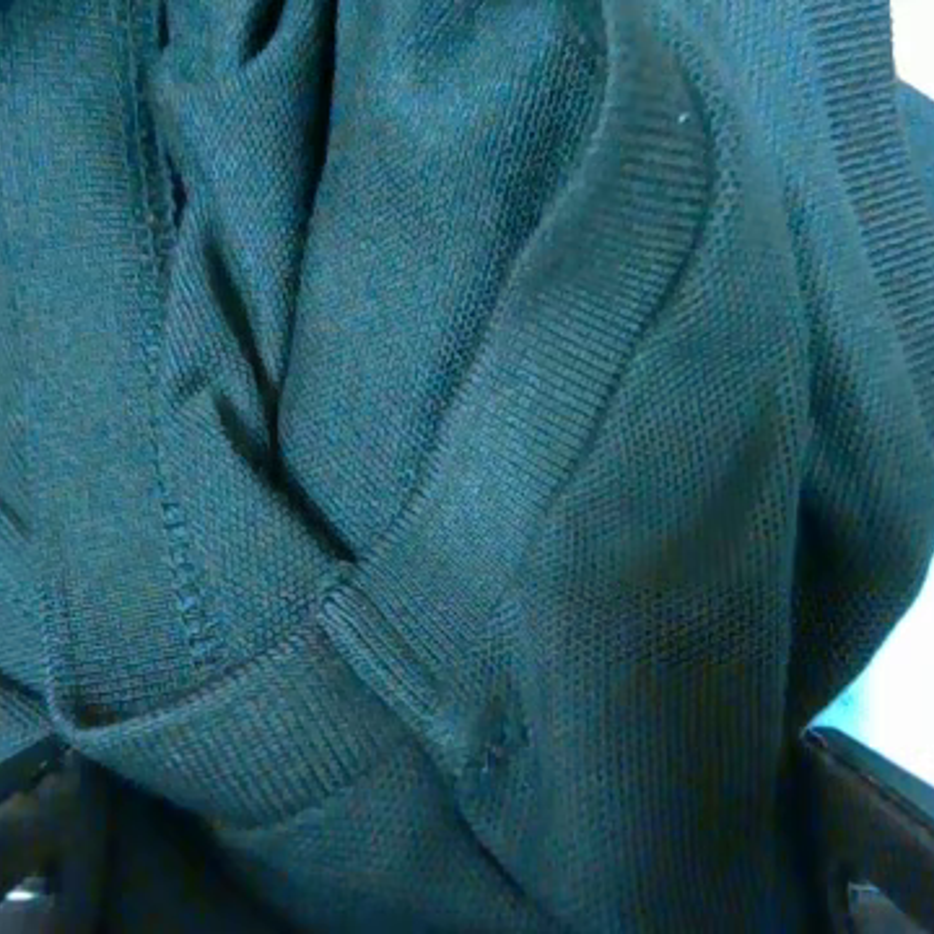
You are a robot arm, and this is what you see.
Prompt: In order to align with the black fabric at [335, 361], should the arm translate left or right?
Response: left

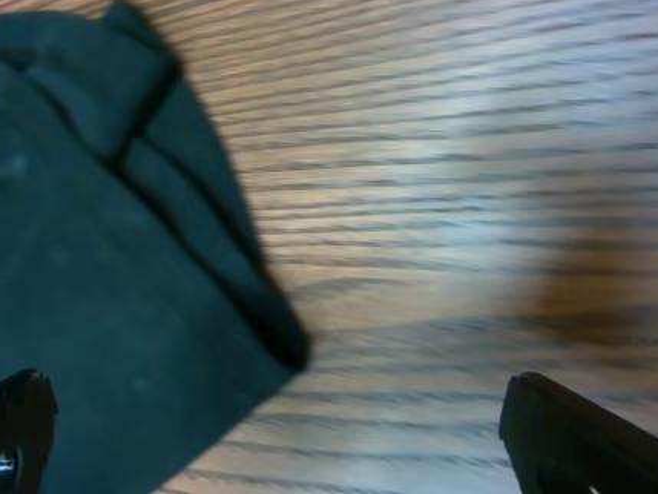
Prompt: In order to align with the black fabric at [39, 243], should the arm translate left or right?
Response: left

